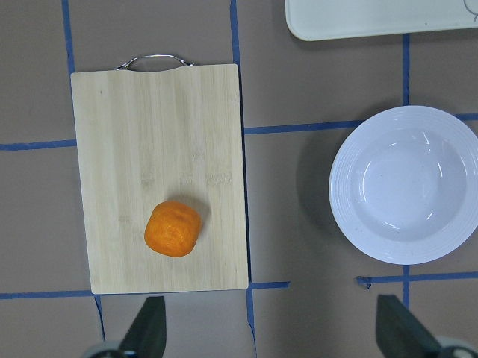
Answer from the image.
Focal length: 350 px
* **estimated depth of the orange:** 44.9 centimetres.
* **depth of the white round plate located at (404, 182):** 50.5 centimetres.
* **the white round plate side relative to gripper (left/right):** Right.
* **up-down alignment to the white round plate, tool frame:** Up: 1.5 centimetres.
